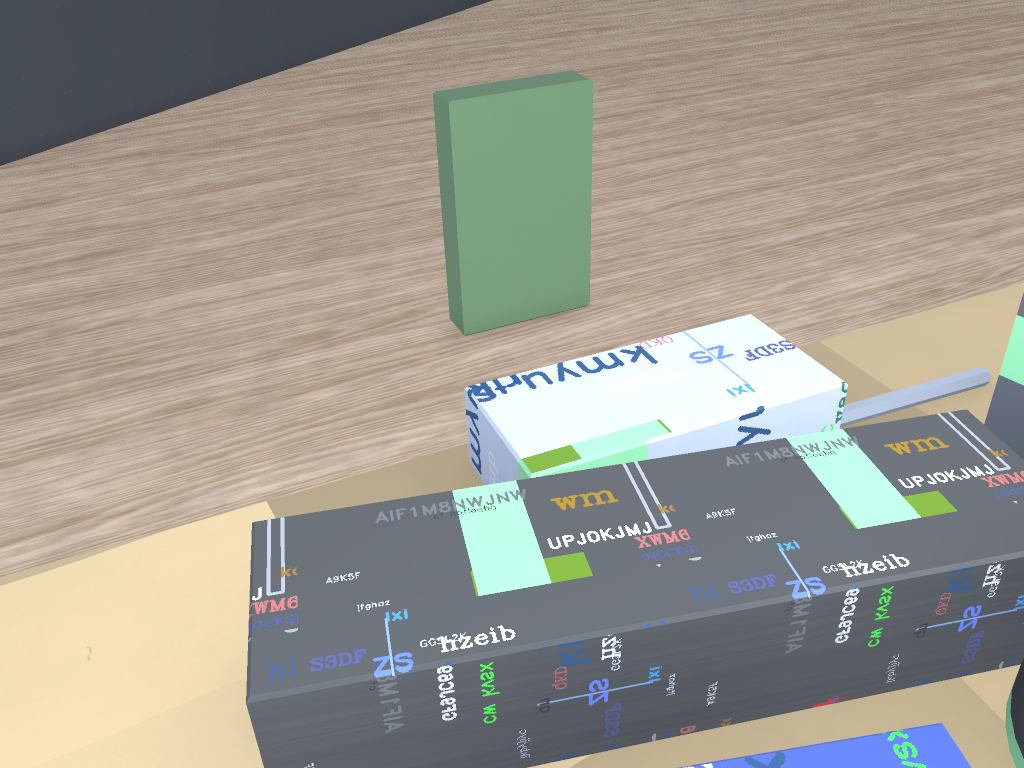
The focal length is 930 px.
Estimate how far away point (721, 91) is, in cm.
296.6
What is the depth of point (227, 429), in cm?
146.8
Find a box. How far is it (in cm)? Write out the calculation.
Pixel: (651, 402)
Endpoints: (467, 423), (824, 367)
Size in the image = sqrt((824 - 467)^2 + (423 - 367)^2) = 361 px
Real size ≈ 10.0 cm
Depth = focal length * real size / size in the image = 930 * 10.0 / 361 = 25.8 cm
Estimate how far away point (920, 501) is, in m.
0.197
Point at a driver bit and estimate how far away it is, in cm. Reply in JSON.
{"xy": [914, 395], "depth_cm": 28.5}
